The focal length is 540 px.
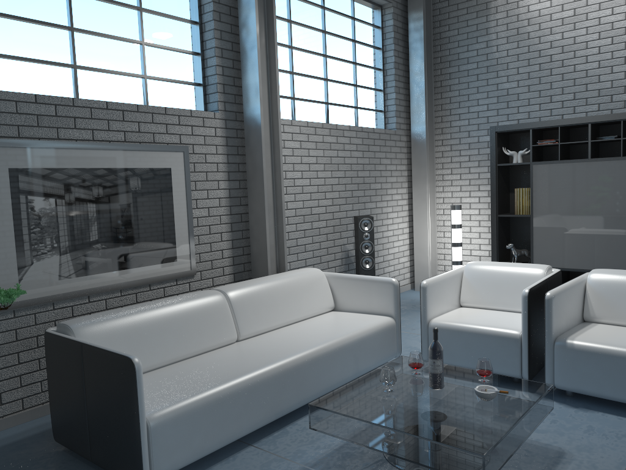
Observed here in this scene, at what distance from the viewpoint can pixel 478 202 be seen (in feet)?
21.4

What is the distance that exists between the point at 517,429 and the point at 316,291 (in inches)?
82.2

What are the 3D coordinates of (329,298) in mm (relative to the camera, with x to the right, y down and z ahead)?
(129, 510, 4327)

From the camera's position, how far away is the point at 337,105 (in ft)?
19.6

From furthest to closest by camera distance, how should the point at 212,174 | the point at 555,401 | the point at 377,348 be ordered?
the point at 212,174 > the point at 377,348 > the point at 555,401

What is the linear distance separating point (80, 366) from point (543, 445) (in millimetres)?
2363

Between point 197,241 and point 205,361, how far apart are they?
1.37 metres

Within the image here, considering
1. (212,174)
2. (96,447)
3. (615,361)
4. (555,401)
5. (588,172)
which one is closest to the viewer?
(96,447)

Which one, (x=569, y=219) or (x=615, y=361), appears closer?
(x=615, y=361)

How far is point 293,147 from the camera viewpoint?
5.16 meters

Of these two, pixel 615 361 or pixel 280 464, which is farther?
pixel 615 361

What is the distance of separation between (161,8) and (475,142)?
12.8 feet

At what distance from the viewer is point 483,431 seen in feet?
7.59

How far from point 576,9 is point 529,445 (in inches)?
188

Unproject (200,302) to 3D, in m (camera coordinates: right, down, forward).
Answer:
(-0.71, 0.43, 3.43)

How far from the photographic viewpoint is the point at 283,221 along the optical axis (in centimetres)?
464

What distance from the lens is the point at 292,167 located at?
5159 mm

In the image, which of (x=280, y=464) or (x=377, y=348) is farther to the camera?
(x=377, y=348)

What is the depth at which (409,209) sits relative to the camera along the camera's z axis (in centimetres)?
688

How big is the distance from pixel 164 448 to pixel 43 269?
1550 millimetres

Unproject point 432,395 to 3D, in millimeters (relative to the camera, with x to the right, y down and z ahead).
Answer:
(601, 804, 2725)

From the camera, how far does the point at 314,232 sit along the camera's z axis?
17.8 feet

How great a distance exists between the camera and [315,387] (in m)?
3.30
